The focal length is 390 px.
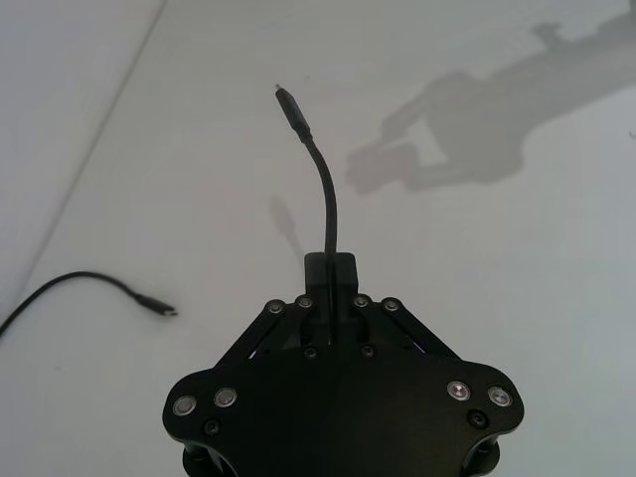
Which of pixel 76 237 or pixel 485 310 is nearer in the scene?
pixel 485 310

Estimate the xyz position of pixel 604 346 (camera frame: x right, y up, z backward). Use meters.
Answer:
(0.137, -0.051, -0.185)

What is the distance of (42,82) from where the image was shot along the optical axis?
40.7 centimetres

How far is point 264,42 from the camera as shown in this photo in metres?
0.39

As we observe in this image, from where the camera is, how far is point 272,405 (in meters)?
0.10

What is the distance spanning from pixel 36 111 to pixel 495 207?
44.7cm

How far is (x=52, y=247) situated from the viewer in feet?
1.16

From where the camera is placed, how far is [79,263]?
0.33 m

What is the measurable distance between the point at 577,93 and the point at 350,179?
15.4 centimetres

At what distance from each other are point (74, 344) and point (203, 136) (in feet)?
0.65

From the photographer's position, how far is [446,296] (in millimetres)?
219

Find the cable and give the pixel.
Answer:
(330,204)

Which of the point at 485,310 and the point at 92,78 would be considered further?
the point at 92,78

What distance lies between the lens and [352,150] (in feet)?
0.94

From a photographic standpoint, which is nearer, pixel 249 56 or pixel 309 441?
pixel 309 441

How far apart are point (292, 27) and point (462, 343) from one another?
1.098 ft

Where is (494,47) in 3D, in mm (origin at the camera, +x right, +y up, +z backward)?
(130, 141, -284)

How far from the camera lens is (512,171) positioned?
23.8 cm
